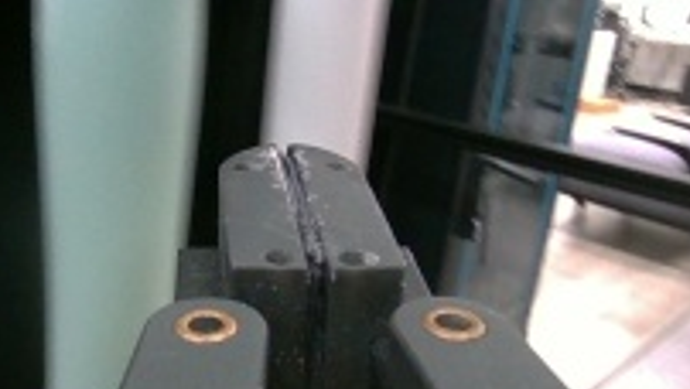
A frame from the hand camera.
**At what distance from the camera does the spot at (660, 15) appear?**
Approximately 4.624 metres.

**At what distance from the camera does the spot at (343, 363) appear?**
Approximately 0.084 metres.

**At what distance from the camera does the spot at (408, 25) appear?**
Approximately 1.367 metres.

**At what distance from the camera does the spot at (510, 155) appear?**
Approximately 1.187 metres.

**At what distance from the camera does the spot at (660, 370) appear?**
Approximately 2.257 metres.

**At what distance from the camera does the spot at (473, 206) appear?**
Approximately 1.580 metres.

